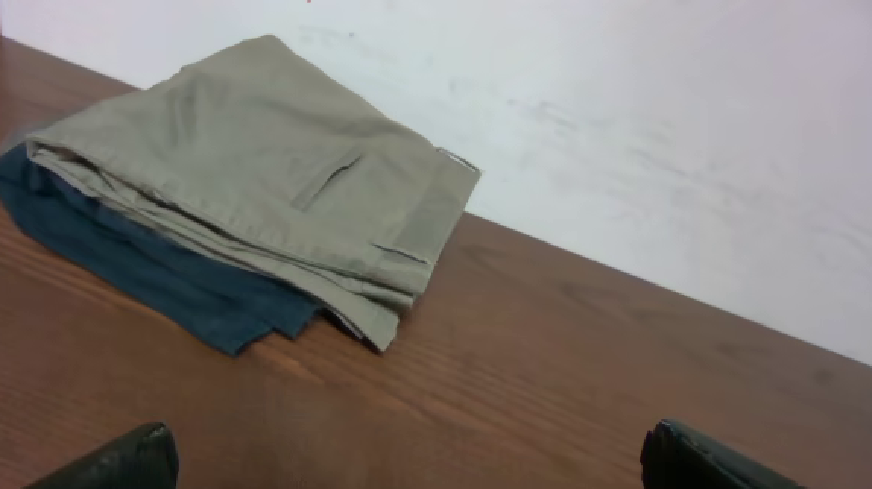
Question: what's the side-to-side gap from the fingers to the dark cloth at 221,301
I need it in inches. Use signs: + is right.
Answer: -4.8

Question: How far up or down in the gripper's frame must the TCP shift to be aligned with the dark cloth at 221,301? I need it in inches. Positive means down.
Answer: 3.3

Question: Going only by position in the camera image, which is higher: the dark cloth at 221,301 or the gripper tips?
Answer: the dark cloth at 221,301

